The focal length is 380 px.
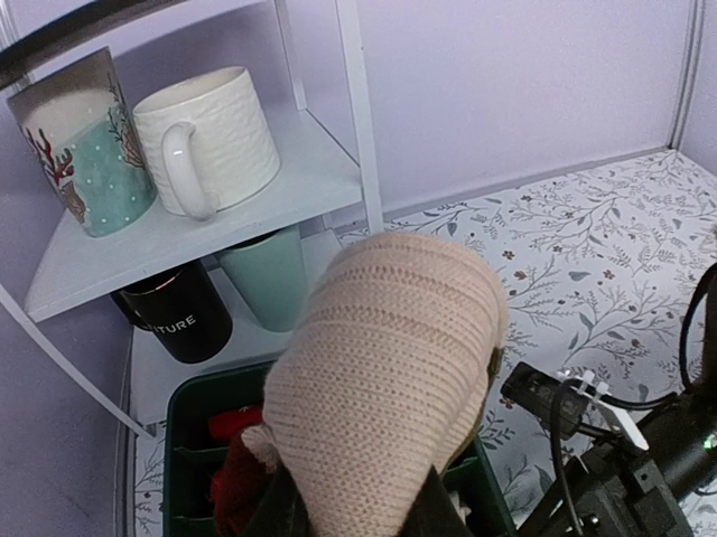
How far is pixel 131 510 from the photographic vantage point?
29.6 cm

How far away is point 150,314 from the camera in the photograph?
1.062 ft

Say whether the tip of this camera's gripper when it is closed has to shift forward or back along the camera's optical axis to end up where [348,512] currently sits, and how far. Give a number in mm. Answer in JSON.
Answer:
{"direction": "back", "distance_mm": 36}

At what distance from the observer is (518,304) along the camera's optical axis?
42.1 cm

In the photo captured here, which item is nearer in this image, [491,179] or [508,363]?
[508,363]

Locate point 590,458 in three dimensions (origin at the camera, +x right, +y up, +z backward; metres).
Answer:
(0.138, -0.114, -0.174)

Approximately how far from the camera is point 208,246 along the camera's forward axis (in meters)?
0.246

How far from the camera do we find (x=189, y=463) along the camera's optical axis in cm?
27.4

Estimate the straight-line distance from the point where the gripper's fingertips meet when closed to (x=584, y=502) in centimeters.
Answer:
15.0

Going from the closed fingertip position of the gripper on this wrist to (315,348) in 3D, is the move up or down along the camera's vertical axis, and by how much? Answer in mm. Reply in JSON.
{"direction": "up", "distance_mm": 35}

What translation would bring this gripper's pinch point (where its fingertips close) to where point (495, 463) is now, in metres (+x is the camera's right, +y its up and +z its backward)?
(0.125, -0.127, -0.200)

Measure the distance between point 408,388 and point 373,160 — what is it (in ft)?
0.656

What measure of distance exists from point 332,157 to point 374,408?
0.263 m

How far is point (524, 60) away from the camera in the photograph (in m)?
0.493

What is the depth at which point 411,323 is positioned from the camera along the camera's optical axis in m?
0.075

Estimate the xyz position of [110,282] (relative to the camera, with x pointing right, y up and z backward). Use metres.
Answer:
(-0.172, -0.013, -0.231)

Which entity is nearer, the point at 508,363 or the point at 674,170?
the point at 508,363

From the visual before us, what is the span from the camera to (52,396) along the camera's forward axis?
306mm

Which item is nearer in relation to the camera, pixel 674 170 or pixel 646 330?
pixel 646 330

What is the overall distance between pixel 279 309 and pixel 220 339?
79mm

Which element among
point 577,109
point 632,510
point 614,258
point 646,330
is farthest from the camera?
point 577,109

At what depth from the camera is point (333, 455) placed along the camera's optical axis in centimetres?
6.3

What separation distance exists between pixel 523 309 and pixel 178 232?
0.369m

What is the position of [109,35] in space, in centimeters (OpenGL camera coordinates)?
(-28.9, 26.8, -32.9)

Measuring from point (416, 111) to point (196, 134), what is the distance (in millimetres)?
369

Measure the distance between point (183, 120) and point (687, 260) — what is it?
638mm

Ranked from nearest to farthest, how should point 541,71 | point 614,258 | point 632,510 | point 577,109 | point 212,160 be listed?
1. point 632,510
2. point 212,160
3. point 614,258
4. point 541,71
5. point 577,109
